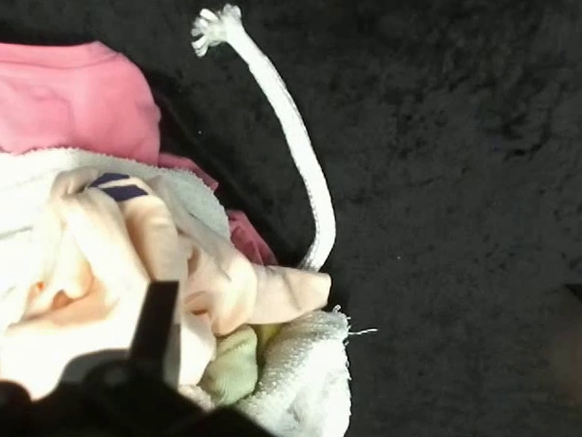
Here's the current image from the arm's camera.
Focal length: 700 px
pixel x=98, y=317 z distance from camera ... 34 cm
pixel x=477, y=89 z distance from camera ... 45 cm
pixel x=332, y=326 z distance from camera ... 51 cm
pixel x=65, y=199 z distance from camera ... 35 cm
